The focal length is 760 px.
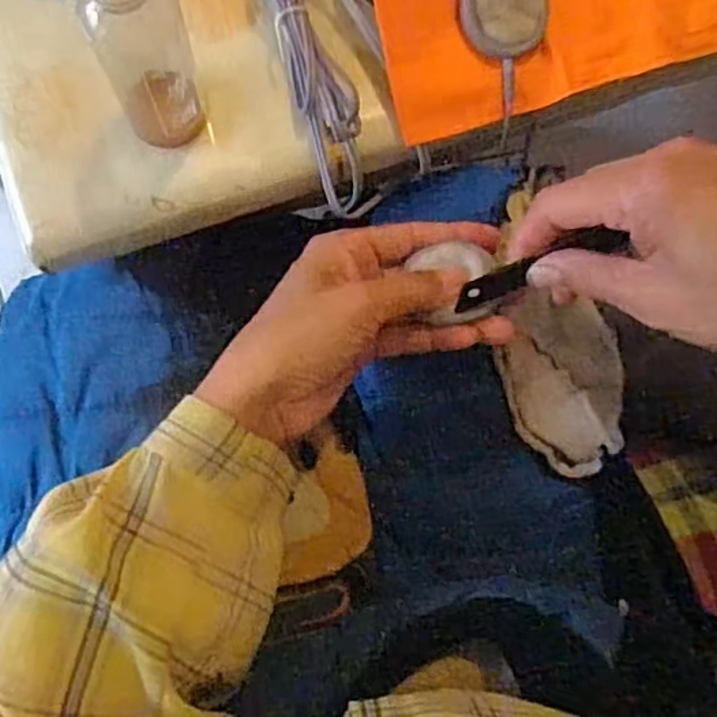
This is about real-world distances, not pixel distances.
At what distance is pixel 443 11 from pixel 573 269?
0.473 feet

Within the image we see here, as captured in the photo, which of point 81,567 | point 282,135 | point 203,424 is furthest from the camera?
point 282,135

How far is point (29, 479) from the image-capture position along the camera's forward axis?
393 mm

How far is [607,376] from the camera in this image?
406mm

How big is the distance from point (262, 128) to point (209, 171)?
0.110 ft

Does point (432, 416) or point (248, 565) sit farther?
point (432, 416)

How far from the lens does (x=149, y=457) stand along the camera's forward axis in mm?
320

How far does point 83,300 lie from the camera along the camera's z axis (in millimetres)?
409

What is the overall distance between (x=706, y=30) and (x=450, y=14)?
138 mm

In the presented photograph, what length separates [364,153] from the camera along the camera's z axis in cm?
37.9

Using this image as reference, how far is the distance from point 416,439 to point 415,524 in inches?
1.90

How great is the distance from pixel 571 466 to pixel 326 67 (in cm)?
23.9

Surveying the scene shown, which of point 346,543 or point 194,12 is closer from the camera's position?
point 194,12

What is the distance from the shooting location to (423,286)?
0.354 metres

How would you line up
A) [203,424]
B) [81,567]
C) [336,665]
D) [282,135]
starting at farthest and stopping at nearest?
[336,665] → [282,135] → [203,424] → [81,567]

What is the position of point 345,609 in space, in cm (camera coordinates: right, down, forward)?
(-0.8, 13.9, 42.8)

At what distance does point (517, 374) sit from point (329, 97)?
174 millimetres

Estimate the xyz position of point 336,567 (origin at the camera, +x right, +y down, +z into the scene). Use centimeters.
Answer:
(-1.3, 11.6, 43.1)

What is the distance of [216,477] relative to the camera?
32.0 cm

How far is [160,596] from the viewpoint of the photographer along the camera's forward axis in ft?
0.997

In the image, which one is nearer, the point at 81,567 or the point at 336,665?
the point at 81,567

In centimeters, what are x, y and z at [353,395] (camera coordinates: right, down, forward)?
(-0.4, 2.1, 44.7)

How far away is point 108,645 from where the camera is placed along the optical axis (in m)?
0.297
